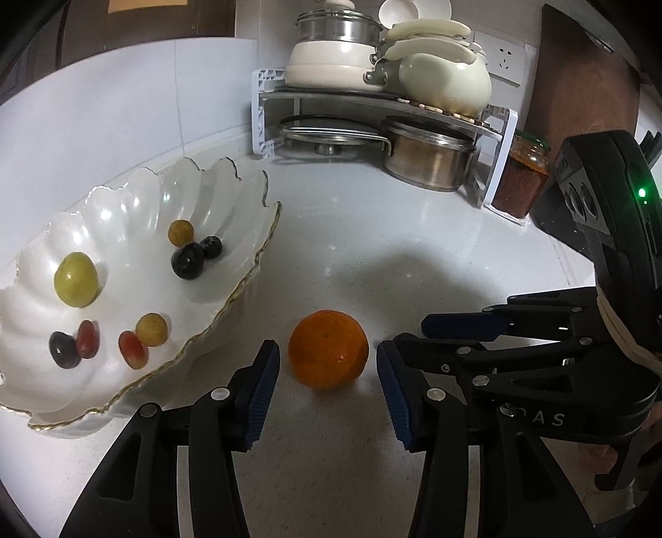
Query: What's the depth to pixel column 170, row 415?
Result: 6.4 centimeters.
Query: I'd like to know the distance between pixel column 366, row 432 and pixel column 170, row 415.
Result: 10.3 centimeters.
Query: Which of these is closer to the viewer: pixel column 155, row 309 or pixel column 219, row 92?
Result: Pixel column 155, row 309.
